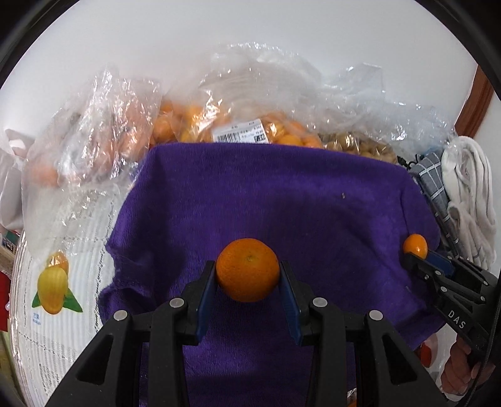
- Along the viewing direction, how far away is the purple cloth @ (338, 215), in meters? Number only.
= 0.179
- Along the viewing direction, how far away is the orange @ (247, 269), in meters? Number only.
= 0.102
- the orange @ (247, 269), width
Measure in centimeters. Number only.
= 3.8
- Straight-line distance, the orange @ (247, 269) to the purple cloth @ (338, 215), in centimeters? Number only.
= 12.3
